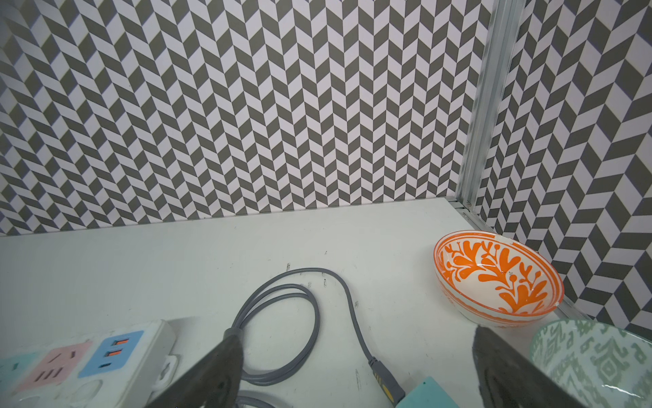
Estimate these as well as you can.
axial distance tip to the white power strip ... 7 cm.
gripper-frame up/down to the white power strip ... Down 13 cm.
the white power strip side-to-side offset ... Left 22 cm.
